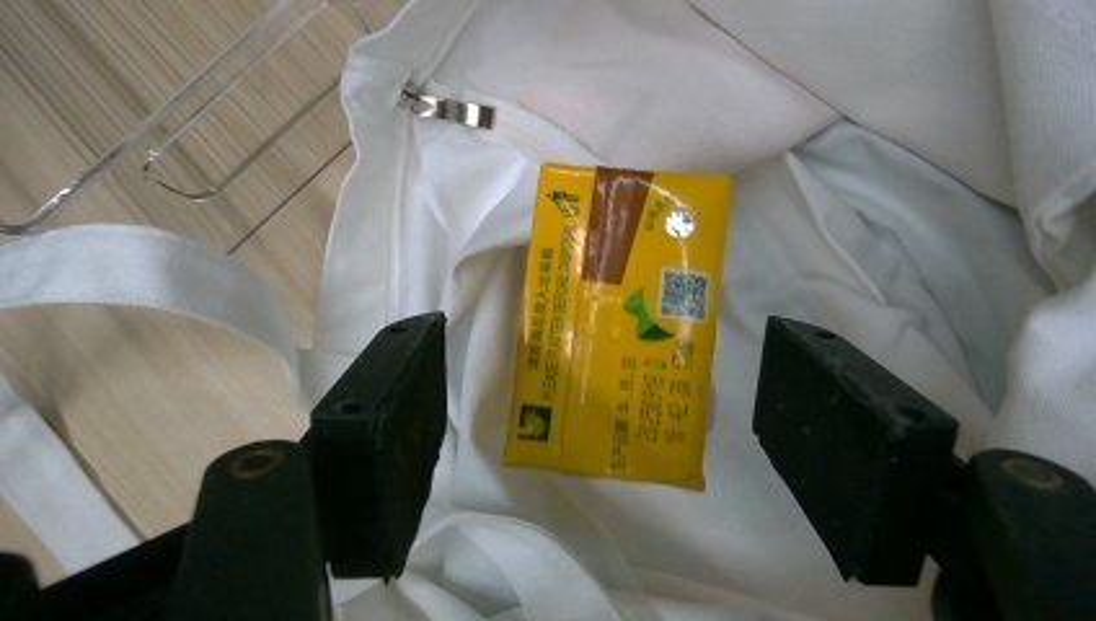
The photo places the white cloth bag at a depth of 19 cm.
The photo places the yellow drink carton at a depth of 11 cm.
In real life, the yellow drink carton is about 6 cm long.
